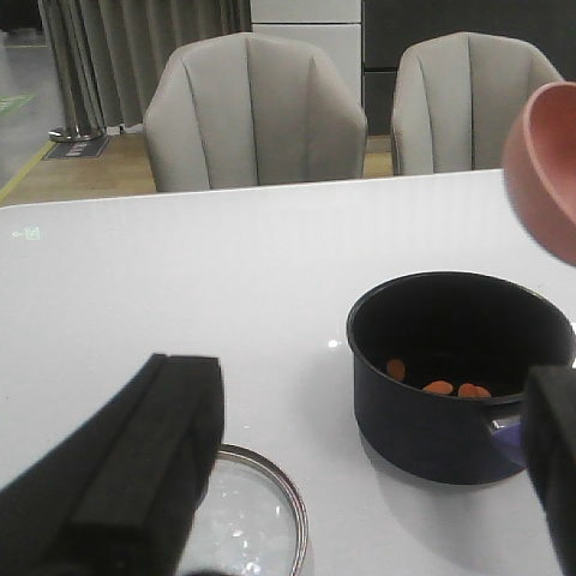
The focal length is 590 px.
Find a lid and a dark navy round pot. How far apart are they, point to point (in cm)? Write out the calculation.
Lid: pixel (250, 522), depth ~ 39.6 cm
Dark navy round pot: pixel (459, 327), depth ~ 53.6 cm
Difference in the image plane ~ 19.7 cm
Depth difference = 53.6 - 39.6 = 14.0 cm
Distance = sqrt(difference in the image plane**2 + depth difference**2) = sqrt(19.7**2 + 14.0**2) = 24.2 cm
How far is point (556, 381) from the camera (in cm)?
10.2
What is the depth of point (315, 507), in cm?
40.8
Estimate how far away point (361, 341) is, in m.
0.481
